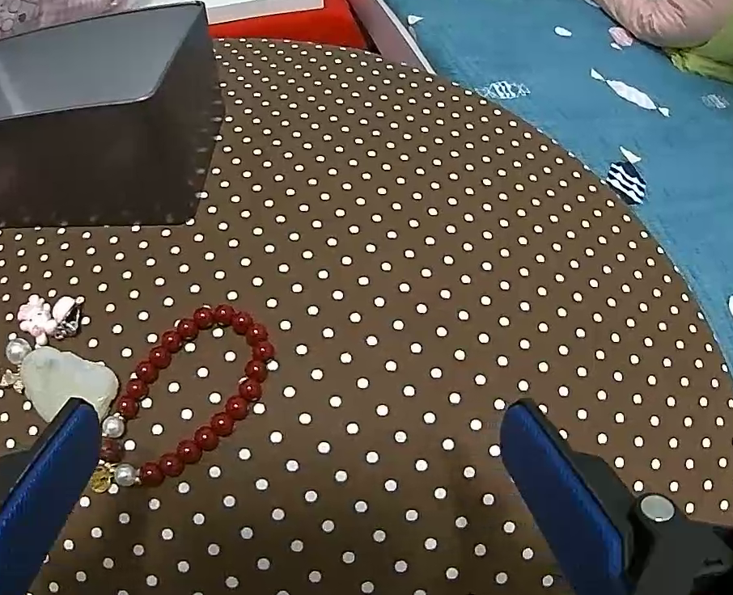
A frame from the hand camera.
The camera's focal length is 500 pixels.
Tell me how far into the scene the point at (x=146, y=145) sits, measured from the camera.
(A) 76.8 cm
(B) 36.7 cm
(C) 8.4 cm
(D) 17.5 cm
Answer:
(D) 17.5 cm
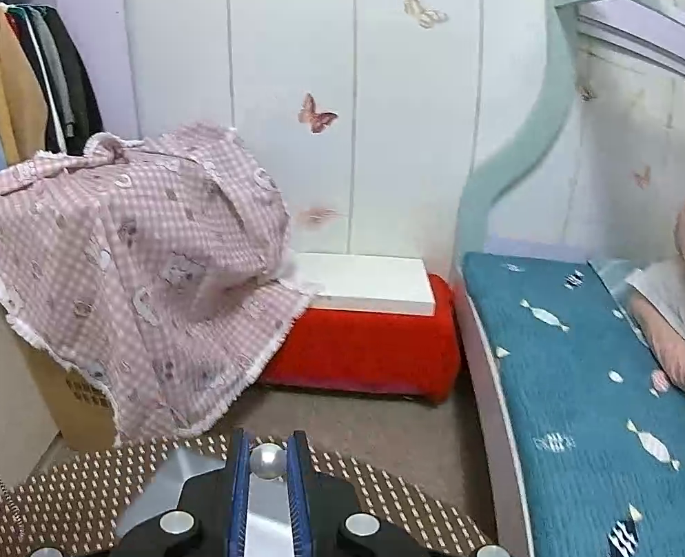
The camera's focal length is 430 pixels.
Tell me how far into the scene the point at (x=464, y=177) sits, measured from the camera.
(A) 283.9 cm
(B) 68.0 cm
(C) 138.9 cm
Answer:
(C) 138.9 cm
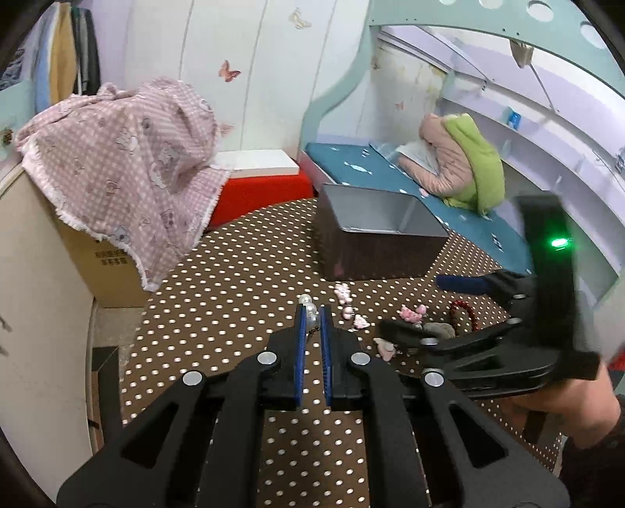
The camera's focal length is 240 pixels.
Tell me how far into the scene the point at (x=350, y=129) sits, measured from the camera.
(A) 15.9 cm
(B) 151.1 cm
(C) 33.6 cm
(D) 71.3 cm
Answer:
(B) 151.1 cm
